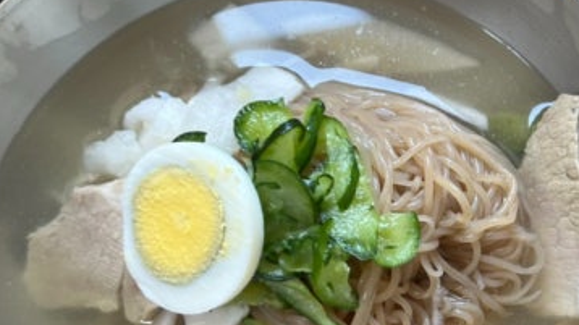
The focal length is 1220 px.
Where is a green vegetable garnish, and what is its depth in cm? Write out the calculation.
Position in the image: (316, 211)
Endpoints: (277, 101), (351, 309)
Apparent size = √((351 − 277)² + (309 − 101)²) = 221 px
Physical size ≈ 6.6 cm
Depth = focal length × physical size ÷ apparent size = 1220 × 6.6 ÷ 221 = 36.4 cm
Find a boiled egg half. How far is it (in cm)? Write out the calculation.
Position in the image: (191, 227)
Endpoints: (183, 141), (198, 312)
Apparent size = √((198 − 183)² + (312 − 141)²) = 172 px
Physical size ≈ 5.0 cm
Depth = focal length × physical size ÷ apparent size = 1220 × 5.0 ÷ 172 = 35.5 cm
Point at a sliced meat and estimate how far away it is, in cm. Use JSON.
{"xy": [565, 217], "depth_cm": 38.5}
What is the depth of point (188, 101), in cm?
40.1
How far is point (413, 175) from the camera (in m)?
0.397
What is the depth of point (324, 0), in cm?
40.5
